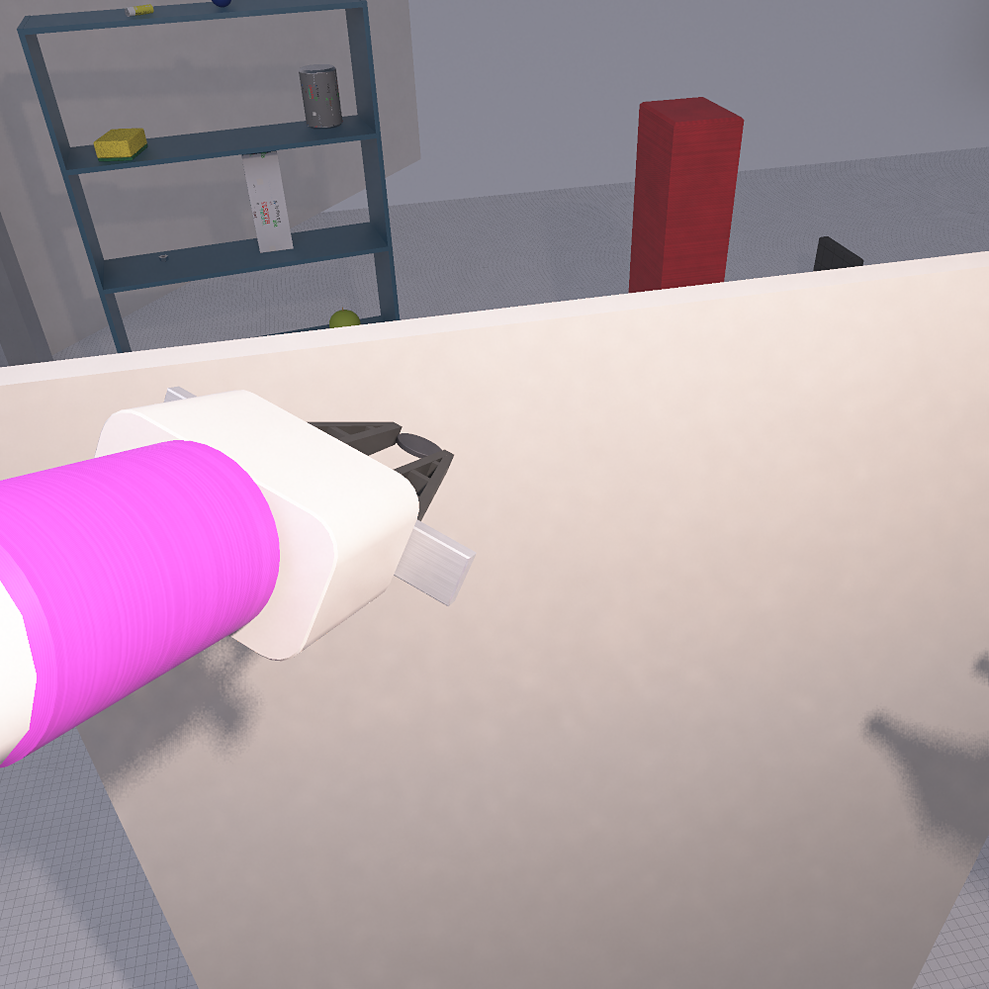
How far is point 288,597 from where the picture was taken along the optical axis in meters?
0.208

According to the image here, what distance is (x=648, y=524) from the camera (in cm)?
54.3

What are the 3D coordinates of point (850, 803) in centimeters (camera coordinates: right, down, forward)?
(31.3, 27.2, 77.9)

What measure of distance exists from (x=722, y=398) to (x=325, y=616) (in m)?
0.344

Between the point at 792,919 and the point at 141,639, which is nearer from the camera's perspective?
the point at 141,639

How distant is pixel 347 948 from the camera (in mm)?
745

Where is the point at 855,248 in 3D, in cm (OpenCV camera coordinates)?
(150.8, -102.5, 369.4)

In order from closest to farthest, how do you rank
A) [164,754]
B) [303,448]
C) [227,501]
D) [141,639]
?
[141,639] → [227,501] → [303,448] → [164,754]

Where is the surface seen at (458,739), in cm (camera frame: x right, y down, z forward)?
(-2.5, 17.2, 62.1)

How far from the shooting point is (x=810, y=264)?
11.716 ft

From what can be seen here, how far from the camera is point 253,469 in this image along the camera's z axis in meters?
0.208

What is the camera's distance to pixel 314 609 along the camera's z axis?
0.206m

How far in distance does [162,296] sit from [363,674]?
3331 mm

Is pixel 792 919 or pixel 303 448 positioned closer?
pixel 303 448

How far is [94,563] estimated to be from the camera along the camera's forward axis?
0.152 meters

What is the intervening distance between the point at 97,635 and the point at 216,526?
0.125 feet

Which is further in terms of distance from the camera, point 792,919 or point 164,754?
point 792,919

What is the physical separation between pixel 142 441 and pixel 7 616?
0.083 m

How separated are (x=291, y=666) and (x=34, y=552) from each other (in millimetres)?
420

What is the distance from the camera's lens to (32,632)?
140mm

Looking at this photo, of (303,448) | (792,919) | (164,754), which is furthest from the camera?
(792,919)

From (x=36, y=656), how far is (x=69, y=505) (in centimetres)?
2.9

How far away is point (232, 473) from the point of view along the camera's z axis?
0.196 m
